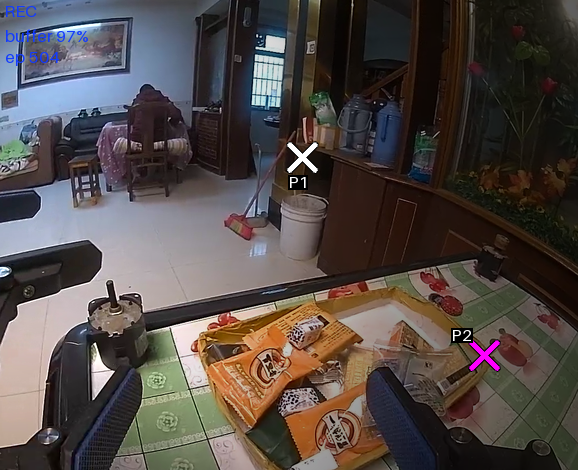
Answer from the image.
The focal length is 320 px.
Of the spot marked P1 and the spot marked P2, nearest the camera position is the spot marked P2.
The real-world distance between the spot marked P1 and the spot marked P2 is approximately 2.02 m.
